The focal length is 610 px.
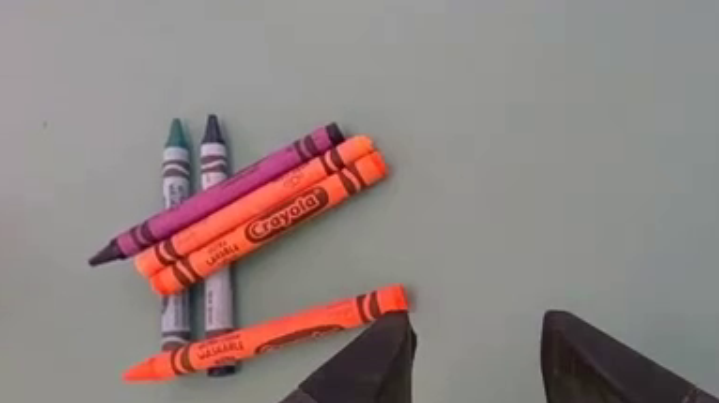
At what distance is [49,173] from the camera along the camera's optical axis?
0.258 meters

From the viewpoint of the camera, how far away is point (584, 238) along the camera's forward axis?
0.166m

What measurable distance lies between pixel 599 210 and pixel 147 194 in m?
0.161

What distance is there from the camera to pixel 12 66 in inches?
11.44

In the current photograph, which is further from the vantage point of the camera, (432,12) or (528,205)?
(432,12)

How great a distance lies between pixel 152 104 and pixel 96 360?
99 millimetres

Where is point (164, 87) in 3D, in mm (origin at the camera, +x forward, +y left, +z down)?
(249, 76, -44)

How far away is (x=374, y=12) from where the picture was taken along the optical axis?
222 millimetres

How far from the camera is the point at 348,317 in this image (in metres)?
0.178

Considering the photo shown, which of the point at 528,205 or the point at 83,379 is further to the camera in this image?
the point at 83,379

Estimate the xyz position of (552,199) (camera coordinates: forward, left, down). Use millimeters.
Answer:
(173, -57, -1)

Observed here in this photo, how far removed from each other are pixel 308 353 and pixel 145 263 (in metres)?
0.060

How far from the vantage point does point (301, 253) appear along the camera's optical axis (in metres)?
0.200

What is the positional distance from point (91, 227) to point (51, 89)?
74mm

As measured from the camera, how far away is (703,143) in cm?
16.2

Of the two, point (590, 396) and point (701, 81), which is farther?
point (701, 81)

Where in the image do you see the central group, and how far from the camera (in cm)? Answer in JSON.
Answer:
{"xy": [237, 222], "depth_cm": 19.7}

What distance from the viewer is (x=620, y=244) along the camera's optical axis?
0.162m
